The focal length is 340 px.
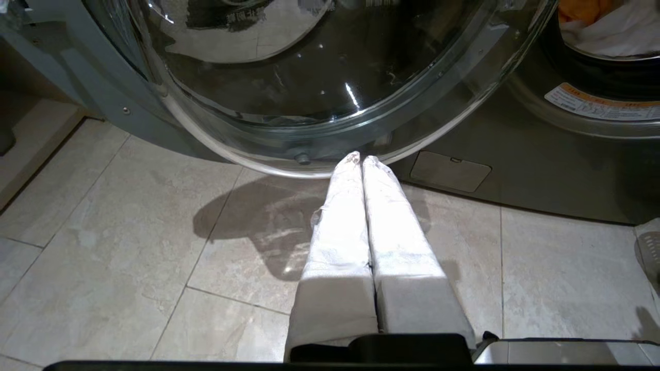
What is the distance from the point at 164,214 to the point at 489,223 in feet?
2.615

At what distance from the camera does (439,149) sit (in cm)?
74.2

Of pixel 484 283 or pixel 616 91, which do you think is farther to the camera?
pixel 484 283

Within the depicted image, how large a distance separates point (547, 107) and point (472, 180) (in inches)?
9.15

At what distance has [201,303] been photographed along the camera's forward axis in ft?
2.347

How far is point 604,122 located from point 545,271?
0.353 m

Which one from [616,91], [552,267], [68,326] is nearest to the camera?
[616,91]

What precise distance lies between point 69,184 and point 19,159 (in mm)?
128

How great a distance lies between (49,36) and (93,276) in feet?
2.017

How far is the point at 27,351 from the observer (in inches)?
25.93

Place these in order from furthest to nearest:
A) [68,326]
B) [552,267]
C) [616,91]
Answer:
[552,267] → [68,326] → [616,91]

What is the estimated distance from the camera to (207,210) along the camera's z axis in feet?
2.726

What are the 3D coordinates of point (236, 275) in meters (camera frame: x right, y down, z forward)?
(-0.200, 0.192, 0.749)

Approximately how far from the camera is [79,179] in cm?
87.1

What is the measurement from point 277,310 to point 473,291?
428 mm

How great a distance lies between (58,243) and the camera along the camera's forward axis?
2.549ft

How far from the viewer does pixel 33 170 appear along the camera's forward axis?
2.820ft

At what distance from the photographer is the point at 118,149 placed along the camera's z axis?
3.034 ft

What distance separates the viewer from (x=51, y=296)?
714 mm

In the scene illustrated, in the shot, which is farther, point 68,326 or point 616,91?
point 68,326

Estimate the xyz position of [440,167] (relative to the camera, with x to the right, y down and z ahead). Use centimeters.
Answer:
(26.3, -4.9, 79.0)

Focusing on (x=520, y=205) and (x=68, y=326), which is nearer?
(x=68, y=326)

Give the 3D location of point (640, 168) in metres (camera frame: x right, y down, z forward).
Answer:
(0.623, -0.039, 0.666)
